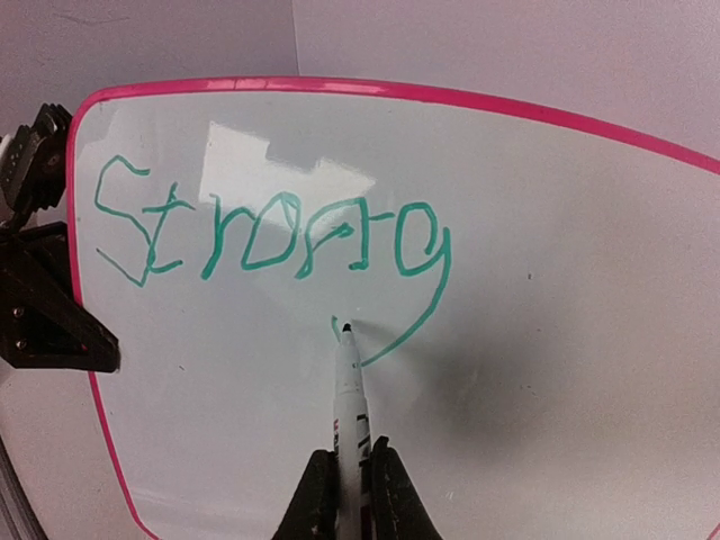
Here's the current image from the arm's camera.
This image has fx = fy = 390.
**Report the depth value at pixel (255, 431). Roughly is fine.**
16 centimeters from the camera.

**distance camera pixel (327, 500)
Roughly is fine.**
Around 7 centimeters.

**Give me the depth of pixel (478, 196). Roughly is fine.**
I'd say 12 centimeters.

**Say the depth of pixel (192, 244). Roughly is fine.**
Pixel (192, 244) sits about 14 centimeters away.

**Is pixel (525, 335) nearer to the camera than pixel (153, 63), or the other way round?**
Pixel (525, 335), I think.

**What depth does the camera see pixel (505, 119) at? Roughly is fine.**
Maybe 11 centimeters.

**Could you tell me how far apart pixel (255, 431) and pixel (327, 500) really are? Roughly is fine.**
Looks like 10 centimeters.

